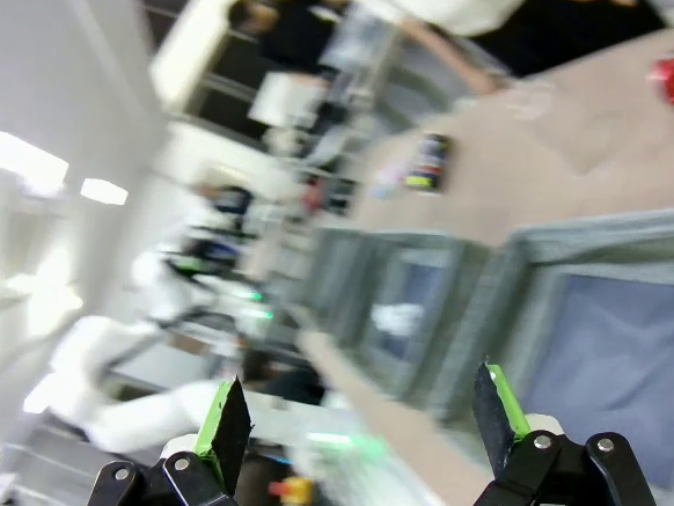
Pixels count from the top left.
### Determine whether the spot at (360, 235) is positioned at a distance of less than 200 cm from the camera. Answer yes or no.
Yes

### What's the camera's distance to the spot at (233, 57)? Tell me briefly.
In this image, the depth of the spot at (233, 57) is roughly 536 cm.

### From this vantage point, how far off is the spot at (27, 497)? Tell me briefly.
The spot at (27, 497) sits 216 cm from the camera.

